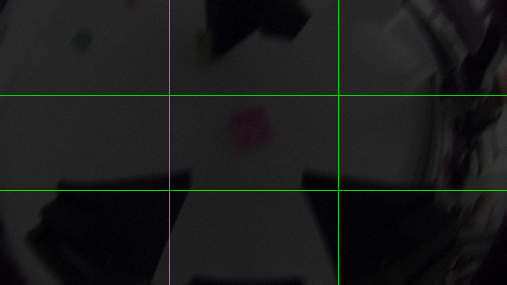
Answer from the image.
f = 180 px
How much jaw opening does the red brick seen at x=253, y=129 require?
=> 33 mm
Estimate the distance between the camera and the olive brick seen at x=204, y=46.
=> 169 mm
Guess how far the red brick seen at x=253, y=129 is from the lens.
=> 154 mm
